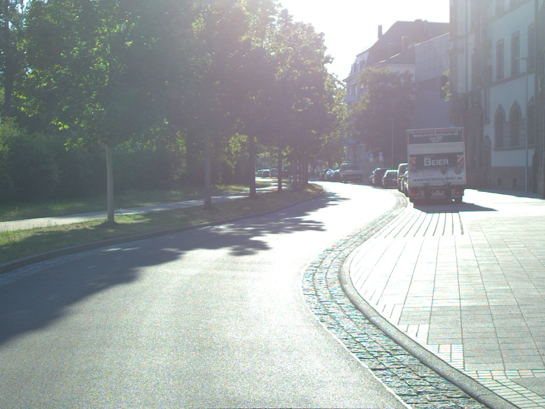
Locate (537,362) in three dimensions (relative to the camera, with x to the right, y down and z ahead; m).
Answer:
(2.05, 1.21, 9.01)

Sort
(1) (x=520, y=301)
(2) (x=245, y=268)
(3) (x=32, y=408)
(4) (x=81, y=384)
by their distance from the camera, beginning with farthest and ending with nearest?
(2) (x=245, y=268), (1) (x=520, y=301), (4) (x=81, y=384), (3) (x=32, y=408)

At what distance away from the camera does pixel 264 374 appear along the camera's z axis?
8529mm

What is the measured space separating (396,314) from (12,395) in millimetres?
5134

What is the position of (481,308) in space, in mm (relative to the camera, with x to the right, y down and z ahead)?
(2173, 1068, 12107)

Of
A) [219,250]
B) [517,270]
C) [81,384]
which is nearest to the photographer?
[81,384]

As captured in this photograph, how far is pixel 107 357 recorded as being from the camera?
30.1ft

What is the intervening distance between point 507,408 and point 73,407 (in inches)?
109

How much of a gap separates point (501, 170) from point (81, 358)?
222ft

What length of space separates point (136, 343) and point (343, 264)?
8.15 metres

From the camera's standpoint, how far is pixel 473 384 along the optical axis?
27.3ft

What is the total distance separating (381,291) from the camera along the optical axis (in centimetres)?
1392

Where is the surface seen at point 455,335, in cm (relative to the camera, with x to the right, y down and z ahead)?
(164, 116, 1042)

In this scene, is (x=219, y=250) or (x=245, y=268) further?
(x=219, y=250)

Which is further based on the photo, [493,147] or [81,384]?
[493,147]

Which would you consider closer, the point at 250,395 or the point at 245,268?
the point at 250,395

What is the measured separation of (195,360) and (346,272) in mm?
7759

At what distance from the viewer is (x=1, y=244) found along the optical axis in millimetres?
20551

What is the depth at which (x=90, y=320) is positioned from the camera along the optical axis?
37.2 ft

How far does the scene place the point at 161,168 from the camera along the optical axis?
59.8 metres

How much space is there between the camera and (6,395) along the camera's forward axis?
788 centimetres

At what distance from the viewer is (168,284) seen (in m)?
14.5

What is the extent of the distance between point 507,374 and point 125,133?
18.8m
